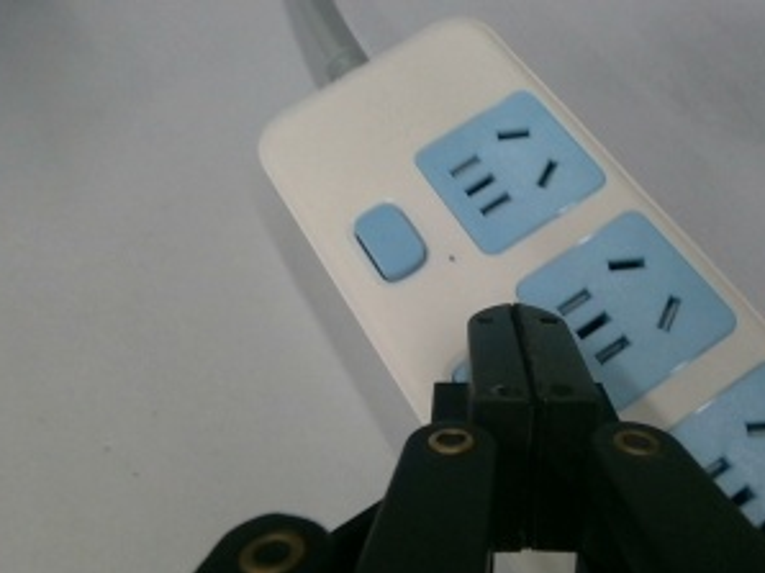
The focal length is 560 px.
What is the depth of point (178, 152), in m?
0.181
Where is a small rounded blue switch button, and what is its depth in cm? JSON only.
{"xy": [386, 240], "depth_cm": 12.7}
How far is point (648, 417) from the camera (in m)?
0.108
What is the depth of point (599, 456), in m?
0.066
